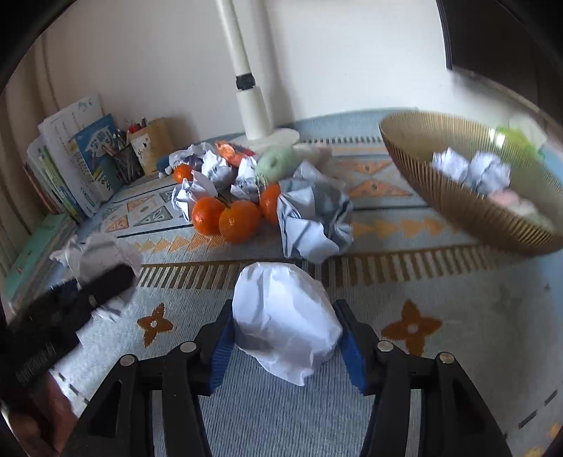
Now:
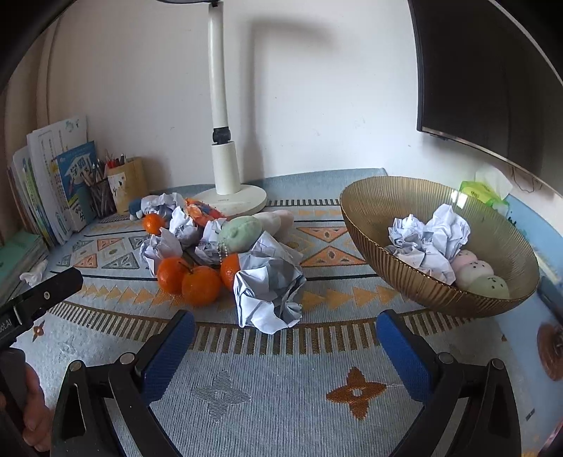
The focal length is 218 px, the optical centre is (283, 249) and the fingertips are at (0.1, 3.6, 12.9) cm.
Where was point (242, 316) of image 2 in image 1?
[288, 244]
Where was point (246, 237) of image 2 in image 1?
[286, 166]
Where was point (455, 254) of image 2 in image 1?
[498, 191]
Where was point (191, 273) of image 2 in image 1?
[229, 208]
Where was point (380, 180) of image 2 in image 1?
[416, 115]
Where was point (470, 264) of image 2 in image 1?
[515, 202]
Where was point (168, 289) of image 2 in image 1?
[204, 230]
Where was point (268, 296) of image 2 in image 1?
[316, 219]
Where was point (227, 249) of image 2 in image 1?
[265, 180]
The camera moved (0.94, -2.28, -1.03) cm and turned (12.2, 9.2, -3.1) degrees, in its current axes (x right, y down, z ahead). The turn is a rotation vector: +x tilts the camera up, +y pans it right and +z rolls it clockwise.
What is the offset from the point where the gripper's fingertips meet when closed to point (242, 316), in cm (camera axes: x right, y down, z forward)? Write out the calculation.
In image 1: (288, 244)
Lens distortion: too large to triangulate
Depth ≈ 15.5 cm
Right of the camera ≈ -3.1 cm
Down from the camera ≈ 5.0 cm
Offset = (right, down, depth) − fingertips = (-3.1, 5.0, 15.5) − (0.1, 3.6, 12.9) = (-3.2, 1.4, 2.6) cm
Between the fingers? no
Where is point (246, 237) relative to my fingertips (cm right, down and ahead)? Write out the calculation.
In image 1: (286, 166)
Lens distortion: too large to triangulate
Depth ≈ 20.6 cm
Right of the camera = (x − centre x) × depth ÷ focal length = (246 − 283) × 20.6 ÷ 218 = -3.5 cm
Down from the camera = (y − centre y) × depth ÷ focal length = (237 − 249) × 20.6 ÷ 218 = -1.1 cm
Offset = (right, down, depth) − fingertips = (-3.5, -1.1, 20.6) − (0.1, 3.6, 12.9) = (-3.6, -4.7, 7.7) cm
Between the fingers? no
